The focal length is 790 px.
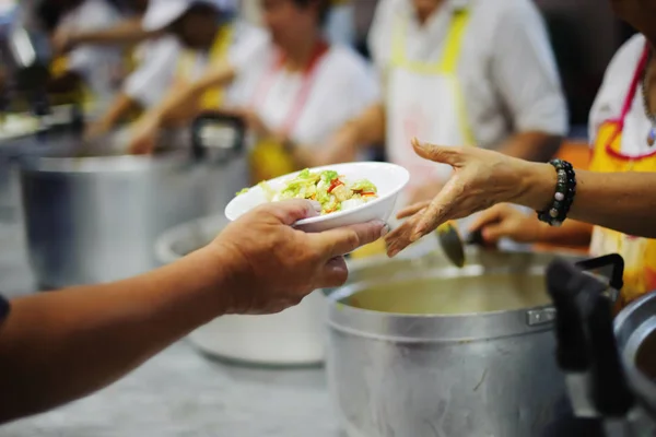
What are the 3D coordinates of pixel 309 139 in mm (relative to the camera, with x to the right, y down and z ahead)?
(-47, -207, 2070)

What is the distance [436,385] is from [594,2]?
2.67 meters

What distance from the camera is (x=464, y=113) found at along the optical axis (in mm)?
1614

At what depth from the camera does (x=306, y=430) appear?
1.21 metres

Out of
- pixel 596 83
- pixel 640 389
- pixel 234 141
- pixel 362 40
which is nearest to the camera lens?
pixel 640 389

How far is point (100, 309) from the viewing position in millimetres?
694

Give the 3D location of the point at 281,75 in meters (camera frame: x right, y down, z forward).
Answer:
(-0.13, -0.40, 2.20)

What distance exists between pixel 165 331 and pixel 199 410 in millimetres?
623

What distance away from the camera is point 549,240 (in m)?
1.23

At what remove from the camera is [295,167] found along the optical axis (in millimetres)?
1988

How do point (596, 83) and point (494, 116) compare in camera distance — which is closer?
point (494, 116)

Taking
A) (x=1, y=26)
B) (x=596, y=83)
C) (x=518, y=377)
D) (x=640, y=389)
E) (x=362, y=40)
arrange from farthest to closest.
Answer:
(x=1, y=26)
(x=362, y=40)
(x=596, y=83)
(x=518, y=377)
(x=640, y=389)

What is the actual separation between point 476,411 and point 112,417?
0.68 meters

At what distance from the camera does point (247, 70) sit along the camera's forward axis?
2.34 metres

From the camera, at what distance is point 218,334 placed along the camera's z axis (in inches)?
58.1

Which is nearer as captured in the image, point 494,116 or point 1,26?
point 494,116

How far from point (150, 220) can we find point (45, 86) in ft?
3.33

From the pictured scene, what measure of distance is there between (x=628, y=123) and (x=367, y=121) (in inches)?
35.8

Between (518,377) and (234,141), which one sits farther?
(234,141)

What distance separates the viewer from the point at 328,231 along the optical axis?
83cm

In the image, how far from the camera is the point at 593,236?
3.72ft

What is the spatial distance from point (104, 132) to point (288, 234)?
1801 mm

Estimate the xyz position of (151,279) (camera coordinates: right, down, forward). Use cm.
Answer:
(-16, 6, 74)
